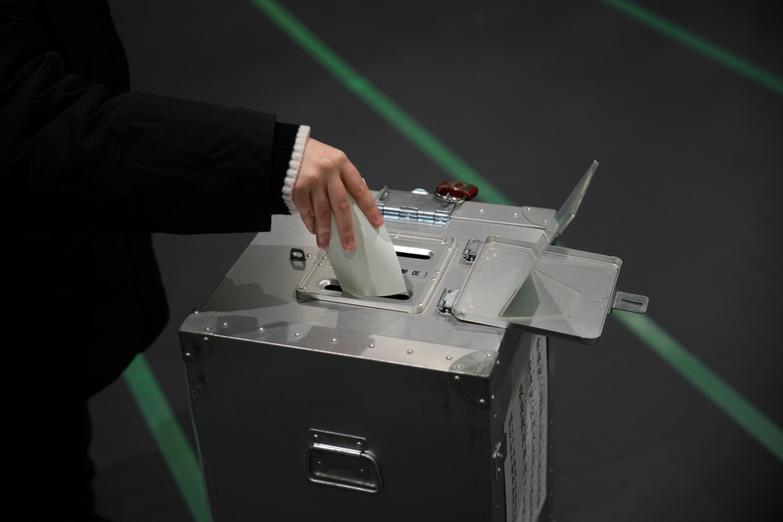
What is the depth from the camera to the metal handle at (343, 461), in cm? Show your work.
Edges: (305, 458), (380, 472)
Physical span across the line of sight ≈ 8.8 cm
Apparent span = √((380 − 305)² + (472 − 458)²) = 76 px
Focal length ≈ 1240 px
Distance = focal length × physical span / apparent span = 1240 × 8.8 / 76 = 143.6 cm
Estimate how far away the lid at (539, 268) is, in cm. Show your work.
Edges: (594, 161), (593, 342)
Physical span across the line of sight ≈ 21.1 cm
Apparent span = √((594 − 593)² + (342 − 161)²) = 181 px
Distance = focal length × physical span / apparent span = 1240 × 21.1 / 181 = 144.6 cm
